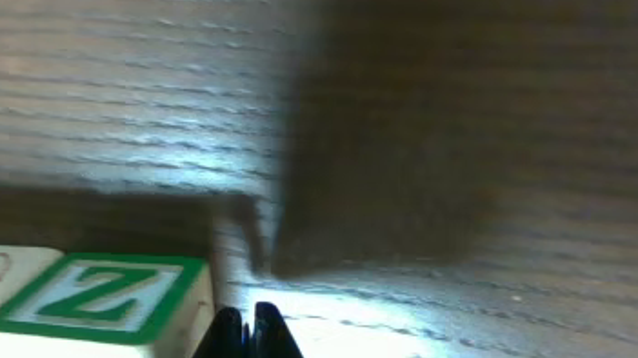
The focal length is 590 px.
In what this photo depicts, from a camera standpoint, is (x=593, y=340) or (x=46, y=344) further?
(x=593, y=340)

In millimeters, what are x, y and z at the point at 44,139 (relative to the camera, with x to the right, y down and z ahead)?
(-52, -8, 107)

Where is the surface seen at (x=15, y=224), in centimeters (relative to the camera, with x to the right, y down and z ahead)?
(-6.1, 0.9, 11.3)

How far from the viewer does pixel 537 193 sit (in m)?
0.099

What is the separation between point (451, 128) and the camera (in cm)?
9.7

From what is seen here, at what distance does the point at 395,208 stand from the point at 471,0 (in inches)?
1.38

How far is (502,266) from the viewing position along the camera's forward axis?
0.103 metres

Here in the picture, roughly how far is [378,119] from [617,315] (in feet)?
0.162

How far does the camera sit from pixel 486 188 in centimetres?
10.0

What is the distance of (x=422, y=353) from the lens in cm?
11.0

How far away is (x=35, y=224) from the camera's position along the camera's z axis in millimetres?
112

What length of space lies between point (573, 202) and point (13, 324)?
0.089 meters

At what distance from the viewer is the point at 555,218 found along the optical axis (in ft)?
0.328

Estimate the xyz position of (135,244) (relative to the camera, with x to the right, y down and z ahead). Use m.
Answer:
(-0.035, 0.013, 0.110)

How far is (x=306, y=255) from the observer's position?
10.7 cm

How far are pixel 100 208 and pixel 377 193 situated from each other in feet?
0.170

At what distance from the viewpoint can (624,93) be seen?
0.306 feet

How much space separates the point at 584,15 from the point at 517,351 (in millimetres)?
56

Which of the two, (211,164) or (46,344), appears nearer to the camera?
(46,344)

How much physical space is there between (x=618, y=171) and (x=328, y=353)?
0.188 feet
